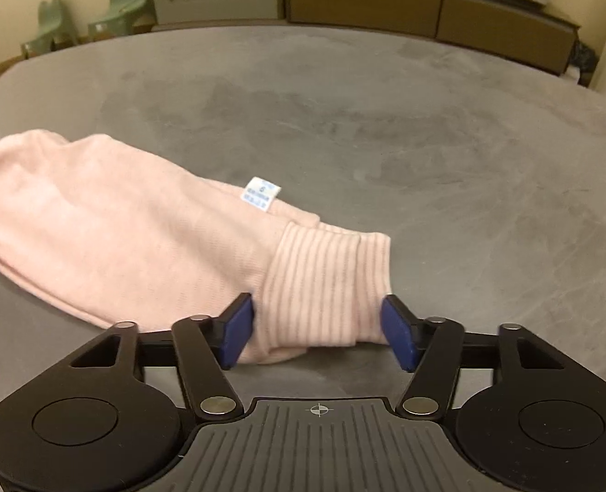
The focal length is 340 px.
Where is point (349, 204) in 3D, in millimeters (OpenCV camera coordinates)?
(32, -28, 230)

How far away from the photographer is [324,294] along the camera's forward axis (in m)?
0.152

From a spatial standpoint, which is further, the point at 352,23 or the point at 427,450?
the point at 352,23

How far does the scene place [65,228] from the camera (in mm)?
175

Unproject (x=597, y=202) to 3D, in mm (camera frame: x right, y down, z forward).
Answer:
(270, -37, 227)

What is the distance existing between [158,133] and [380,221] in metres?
0.216

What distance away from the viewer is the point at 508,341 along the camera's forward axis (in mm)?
78

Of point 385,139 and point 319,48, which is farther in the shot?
point 319,48

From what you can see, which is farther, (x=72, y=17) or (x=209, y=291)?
(x=72, y=17)

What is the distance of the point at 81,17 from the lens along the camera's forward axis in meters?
1.444

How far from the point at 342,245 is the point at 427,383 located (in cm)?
10.0

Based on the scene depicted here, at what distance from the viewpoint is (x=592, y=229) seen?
0.210 m

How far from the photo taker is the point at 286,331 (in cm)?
14.7

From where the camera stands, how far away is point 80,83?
0.381m

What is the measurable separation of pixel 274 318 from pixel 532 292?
0.164 metres

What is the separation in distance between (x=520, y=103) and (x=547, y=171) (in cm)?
12.1

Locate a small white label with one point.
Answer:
[262, 194]

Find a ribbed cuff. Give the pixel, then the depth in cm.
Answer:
(321, 293), 15.3 cm

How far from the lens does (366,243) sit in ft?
0.528
